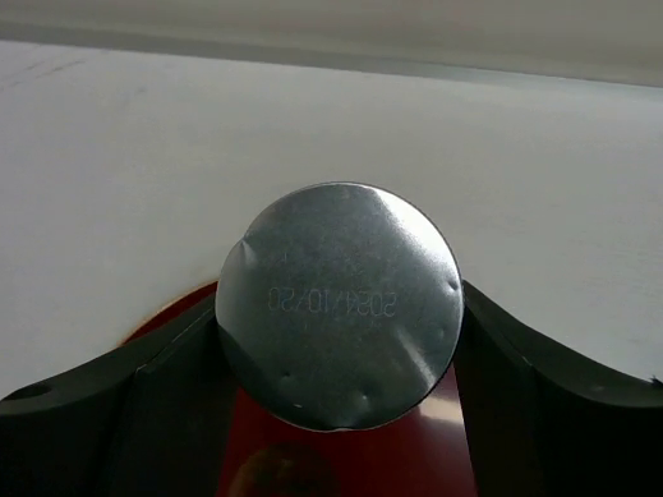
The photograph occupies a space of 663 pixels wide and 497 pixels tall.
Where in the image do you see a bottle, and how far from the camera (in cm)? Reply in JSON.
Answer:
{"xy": [336, 302], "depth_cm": 11.7}

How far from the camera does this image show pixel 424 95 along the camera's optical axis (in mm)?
430

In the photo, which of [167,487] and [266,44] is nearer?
[167,487]

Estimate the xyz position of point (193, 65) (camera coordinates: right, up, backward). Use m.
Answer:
(-0.132, 0.176, -0.484)

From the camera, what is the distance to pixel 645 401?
0.059 m

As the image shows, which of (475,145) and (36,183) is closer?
(475,145)

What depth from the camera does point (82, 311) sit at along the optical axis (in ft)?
1.297

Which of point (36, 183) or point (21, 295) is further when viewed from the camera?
point (36, 183)

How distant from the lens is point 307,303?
0.117m

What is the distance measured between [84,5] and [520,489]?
23.21 inches

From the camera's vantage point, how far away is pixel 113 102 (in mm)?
480

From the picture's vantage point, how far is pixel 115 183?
0.441 meters

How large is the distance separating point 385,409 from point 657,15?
0.391 meters

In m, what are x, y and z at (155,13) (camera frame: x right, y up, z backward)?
(-0.174, 0.232, -0.495)

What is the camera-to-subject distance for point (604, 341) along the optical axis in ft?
1.074

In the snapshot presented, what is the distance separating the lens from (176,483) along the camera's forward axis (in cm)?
9.7

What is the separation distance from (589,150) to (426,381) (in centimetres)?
34.9

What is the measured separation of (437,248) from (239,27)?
0.440 meters
